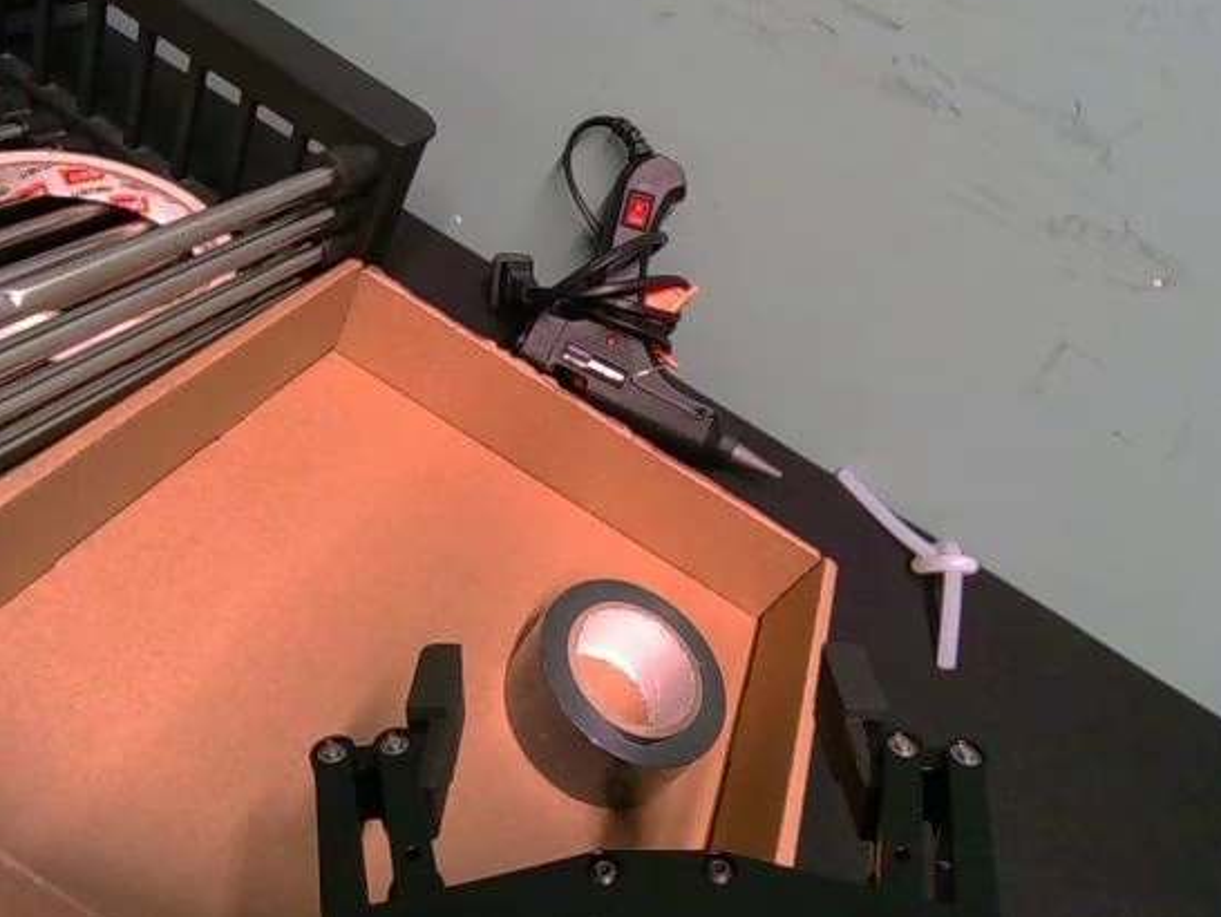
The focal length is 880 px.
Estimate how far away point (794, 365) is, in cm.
40.2
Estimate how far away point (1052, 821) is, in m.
0.321
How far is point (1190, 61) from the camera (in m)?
0.299
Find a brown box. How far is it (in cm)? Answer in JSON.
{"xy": [206, 589], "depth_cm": 24.0}
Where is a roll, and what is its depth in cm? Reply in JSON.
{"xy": [613, 678], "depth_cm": 27.5}
